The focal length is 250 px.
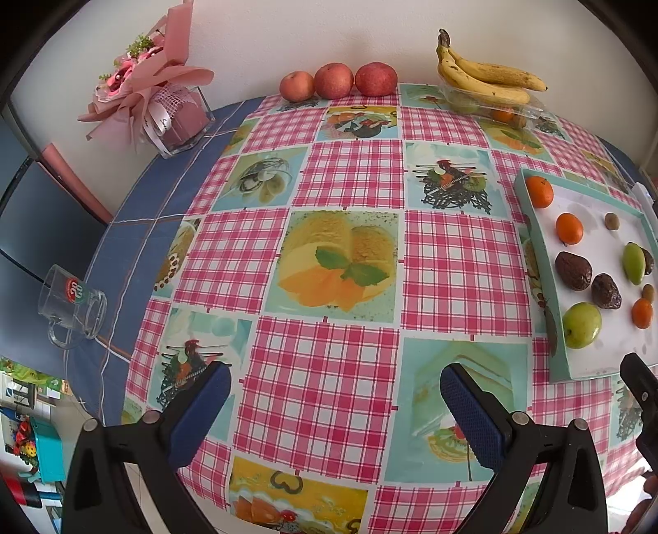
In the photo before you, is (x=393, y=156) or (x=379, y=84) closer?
(x=393, y=156)

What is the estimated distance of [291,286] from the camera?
226mm

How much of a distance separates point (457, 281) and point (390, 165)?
0.160 metres

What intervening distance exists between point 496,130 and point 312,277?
1.185 feet

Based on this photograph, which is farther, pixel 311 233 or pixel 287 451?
pixel 311 233

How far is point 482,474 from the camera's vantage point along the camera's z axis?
129 mm

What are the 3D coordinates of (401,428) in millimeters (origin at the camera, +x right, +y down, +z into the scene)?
(50, 102, 160)

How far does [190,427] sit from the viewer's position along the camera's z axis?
0.214ft

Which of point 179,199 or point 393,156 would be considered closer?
point 393,156

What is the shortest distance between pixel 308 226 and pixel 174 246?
18.7 centimetres

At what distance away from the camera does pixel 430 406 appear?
0.163 m

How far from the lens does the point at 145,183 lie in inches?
15.57

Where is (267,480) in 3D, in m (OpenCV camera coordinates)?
(-0.053, 0.154, 0.155)

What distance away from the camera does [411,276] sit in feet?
0.688

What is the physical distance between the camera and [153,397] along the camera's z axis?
20.1 centimetres

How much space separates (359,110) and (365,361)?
371 mm

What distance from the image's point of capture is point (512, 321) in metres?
0.175
